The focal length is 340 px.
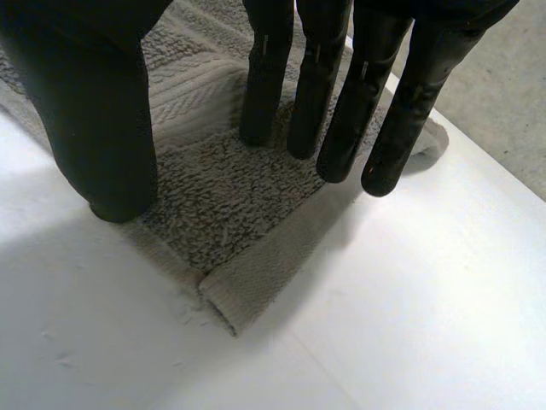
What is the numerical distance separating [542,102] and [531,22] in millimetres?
109

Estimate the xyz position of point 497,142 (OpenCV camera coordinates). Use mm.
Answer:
(353, -93, 515)

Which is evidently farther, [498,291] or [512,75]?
[512,75]

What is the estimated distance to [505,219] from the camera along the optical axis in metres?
0.430

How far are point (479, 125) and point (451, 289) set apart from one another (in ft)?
1.073

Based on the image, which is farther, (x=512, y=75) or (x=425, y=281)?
(x=512, y=75)

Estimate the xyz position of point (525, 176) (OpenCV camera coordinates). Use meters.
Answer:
(0.390, -0.039, 0.509)

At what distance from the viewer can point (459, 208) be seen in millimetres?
401

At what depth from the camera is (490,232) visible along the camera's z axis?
1.312 ft

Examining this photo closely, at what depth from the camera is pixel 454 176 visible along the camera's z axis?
0.440m

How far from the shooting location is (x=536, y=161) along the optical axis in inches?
19.53

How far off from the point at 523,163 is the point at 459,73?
0.168 meters

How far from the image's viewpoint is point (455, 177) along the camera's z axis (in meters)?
0.439

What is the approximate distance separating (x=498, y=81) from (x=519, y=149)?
0.106 meters

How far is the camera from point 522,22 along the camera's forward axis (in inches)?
18.10

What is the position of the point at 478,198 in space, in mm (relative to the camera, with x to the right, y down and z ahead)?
(269, -5, 431)

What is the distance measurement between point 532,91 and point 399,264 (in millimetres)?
370

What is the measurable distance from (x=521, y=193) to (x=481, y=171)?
7.3cm

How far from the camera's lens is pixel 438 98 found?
54.2 centimetres

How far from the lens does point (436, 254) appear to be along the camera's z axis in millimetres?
340
